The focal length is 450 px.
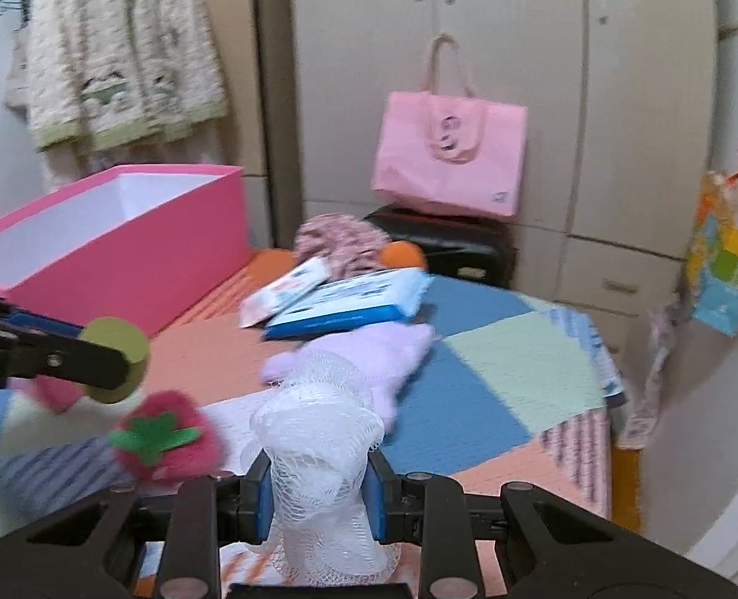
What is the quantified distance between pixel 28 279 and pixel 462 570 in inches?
11.84

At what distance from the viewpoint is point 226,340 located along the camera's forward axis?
37.0 centimetres

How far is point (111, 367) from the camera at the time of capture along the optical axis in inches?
6.81

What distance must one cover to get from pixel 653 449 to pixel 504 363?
0.986 meters

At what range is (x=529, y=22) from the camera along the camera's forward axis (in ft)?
2.830

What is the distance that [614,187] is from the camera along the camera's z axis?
981 mm

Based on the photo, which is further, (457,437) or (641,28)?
(641,28)

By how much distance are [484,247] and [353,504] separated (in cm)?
85.8

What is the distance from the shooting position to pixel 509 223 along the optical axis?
3.624 ft

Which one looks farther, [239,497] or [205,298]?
[205,298]

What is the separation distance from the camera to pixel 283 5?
1165mm

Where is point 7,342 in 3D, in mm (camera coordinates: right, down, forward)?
(-119, 11, 117)

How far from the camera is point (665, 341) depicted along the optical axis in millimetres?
977

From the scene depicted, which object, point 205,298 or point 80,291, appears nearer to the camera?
point 80,291

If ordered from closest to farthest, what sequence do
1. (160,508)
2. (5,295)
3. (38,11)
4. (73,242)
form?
(160,508)
(5,295)
(73,242)
(38,11)

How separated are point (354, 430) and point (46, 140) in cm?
105.8

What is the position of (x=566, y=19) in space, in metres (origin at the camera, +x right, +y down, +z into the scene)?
(0.463, -0.649, 0.831)

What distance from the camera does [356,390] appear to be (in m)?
0.160

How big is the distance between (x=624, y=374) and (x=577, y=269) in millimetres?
348

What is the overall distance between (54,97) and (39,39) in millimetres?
165

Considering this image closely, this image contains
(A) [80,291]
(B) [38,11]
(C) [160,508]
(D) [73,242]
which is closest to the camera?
(C) [160,508]

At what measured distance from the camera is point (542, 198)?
3.451 feet

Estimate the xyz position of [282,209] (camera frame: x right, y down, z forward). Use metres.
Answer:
(-0.261, -0.284, 1.388)
